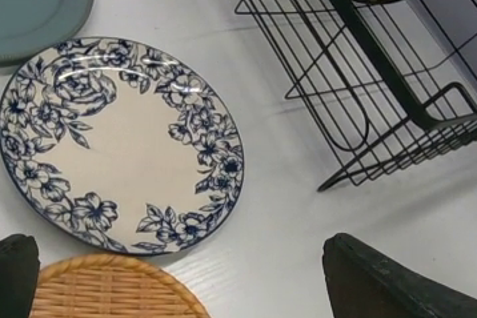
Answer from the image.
Q: So in this frame, is the rack at column 385, row 77 off to the right or the left of the gripper?
A: Right.
Q: Would a person carrying the floral plate at column 121, row 144 over to the rack at column 385, row 77 have to move it toward the right or the left side of the photo?
A: Right.
Q: Answer up or down. In the frame, which way is the floral plate at column 121, row 144 from the rack at column 385, row 77?
A: Down.
